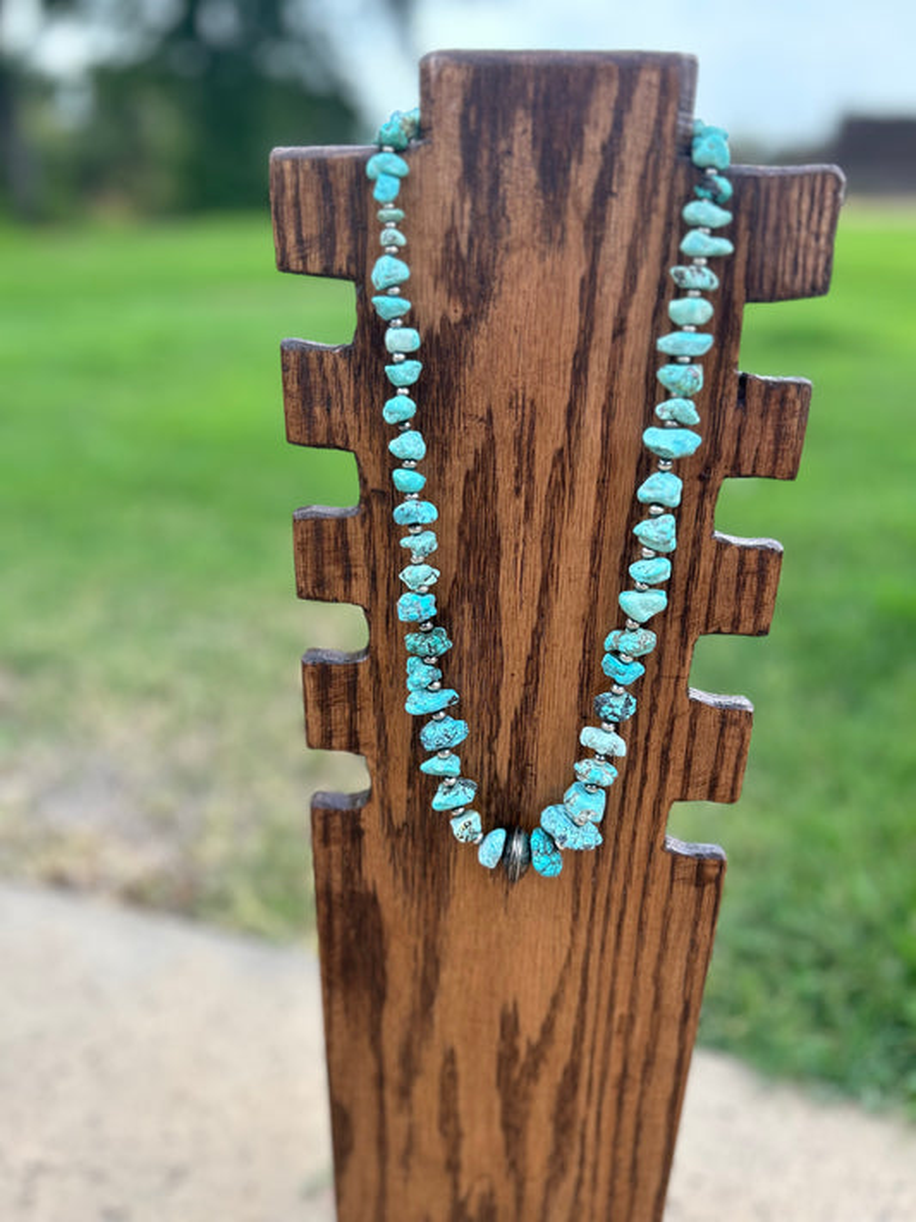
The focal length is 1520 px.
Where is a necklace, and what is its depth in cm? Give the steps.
Pixel: (650, 533)
Edges: (511, 879), (696, 126)
Apparent span = √((696 − 511)² + (879 − 126)²) = 775 px
Physical span ≈ 25.0 cm
Depth = focal length × physical span ÷ apparent span = 1520 × 25.0 ÷ 775 = 49.0 cm
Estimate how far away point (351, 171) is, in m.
0.468
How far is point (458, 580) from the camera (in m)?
0.514
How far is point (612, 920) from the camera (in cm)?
56.7
